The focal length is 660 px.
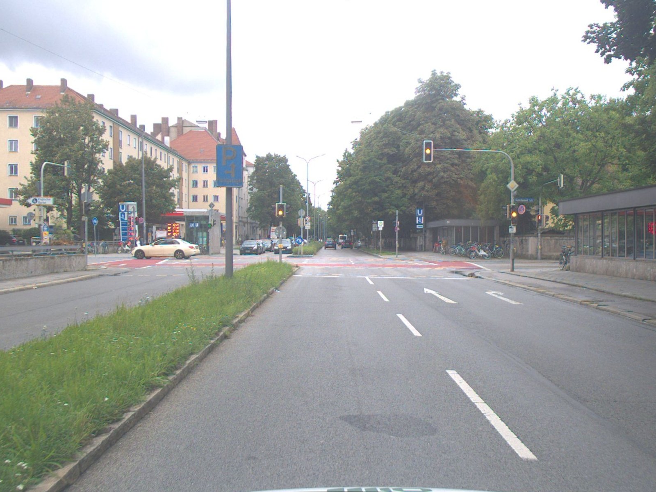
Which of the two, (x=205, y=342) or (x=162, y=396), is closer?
(x=162, y=396)

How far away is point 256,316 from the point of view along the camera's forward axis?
42.4ft

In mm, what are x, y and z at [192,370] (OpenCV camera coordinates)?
(-1510, 1321, 7399)

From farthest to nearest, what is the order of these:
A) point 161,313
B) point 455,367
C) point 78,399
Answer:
point 161,313 → point 455,367 → point 78,399

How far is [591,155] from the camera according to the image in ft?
164

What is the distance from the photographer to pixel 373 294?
60.7 ft

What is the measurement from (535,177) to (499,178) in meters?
3.69

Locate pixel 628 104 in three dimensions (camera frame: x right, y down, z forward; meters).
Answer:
(12.75, -5.72, 27.76)

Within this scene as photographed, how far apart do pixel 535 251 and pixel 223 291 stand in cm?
4272

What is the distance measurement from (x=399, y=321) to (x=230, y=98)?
7.48m

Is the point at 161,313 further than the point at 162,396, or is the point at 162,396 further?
the point at 161,313

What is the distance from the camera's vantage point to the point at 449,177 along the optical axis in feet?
230

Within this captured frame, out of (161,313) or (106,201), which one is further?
(106,201)

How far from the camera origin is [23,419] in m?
4.30

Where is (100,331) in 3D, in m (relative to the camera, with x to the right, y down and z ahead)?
(-2.62, 0.94, 7.71)

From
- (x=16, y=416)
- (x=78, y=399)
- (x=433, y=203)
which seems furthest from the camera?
(x=433, y=203)

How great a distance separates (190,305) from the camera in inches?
447

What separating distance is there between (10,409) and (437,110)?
2787 inches

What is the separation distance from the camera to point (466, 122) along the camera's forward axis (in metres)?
75.6

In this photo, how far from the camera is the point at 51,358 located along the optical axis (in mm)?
5838

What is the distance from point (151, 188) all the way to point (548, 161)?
147ft

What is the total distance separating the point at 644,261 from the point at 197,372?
19.6m

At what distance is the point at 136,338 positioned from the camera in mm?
7619
